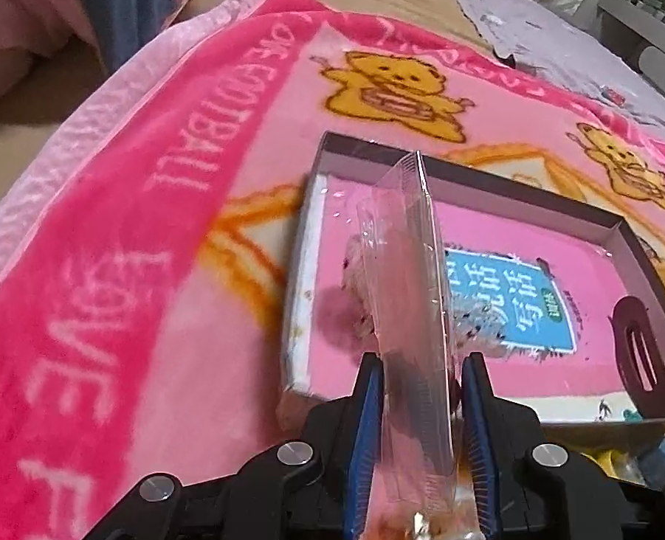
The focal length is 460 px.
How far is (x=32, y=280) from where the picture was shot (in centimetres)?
23.4

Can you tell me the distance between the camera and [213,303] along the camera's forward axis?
0.851ft

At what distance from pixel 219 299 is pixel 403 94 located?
14.27 inches

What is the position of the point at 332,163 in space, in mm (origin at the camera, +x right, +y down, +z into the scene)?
(-1, -85, 359)

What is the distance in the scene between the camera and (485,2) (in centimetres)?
113.7

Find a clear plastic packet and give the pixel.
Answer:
(414, 307)

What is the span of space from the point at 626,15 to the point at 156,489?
10.022ft

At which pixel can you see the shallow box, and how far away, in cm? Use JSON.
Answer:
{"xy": [595, 279], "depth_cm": 35.6}

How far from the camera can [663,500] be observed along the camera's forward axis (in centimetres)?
5.2

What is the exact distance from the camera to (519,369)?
26.9cm

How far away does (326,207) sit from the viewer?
337 mm

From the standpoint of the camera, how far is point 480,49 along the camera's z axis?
0.777 meters

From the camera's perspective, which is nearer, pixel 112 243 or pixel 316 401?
pixel 316 401

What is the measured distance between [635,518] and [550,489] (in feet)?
0.052

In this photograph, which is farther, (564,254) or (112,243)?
(564,254)

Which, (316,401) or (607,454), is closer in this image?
(316,401)

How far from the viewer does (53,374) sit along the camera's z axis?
7.92 inches

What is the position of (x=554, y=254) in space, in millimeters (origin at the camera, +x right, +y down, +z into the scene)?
(194, -13, 367)

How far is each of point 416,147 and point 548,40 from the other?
939 mm
